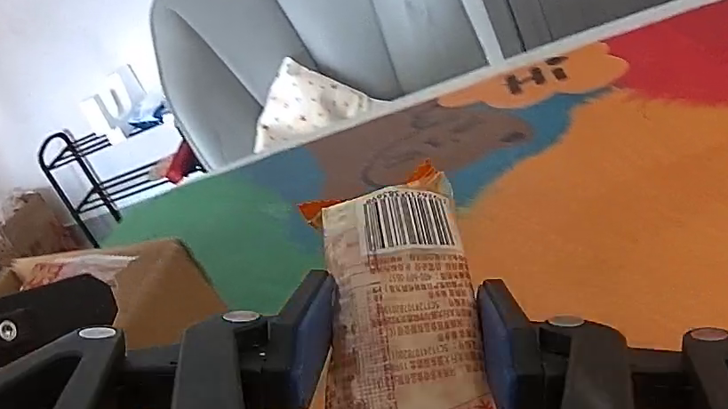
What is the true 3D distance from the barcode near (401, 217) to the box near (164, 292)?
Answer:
176 mm
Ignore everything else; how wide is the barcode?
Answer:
19 mm
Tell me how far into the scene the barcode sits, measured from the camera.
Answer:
145 mm
